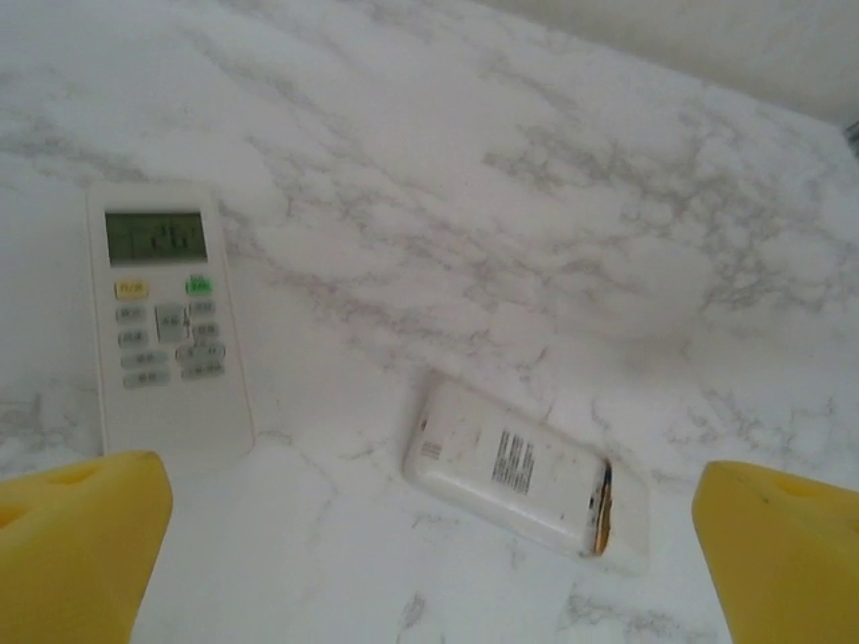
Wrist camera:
Hey, is the hand aimed at the white remote control seen at (171, 376) to within about 0.05 m? Reply YES or NO.
Answer: NO
Along the gripper's pointing direction, would the white remote control seen at (171, 376) lie beyond a 0.2 m advance? Reply YES or NO.
Answer: NO
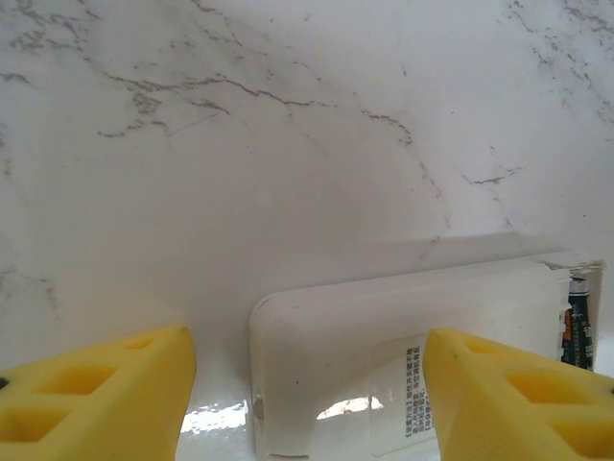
Along the gripper's pointing direction, would the dark battery lie beyond a 0.012 m advance? Reply YES or NO.
Answer: YES
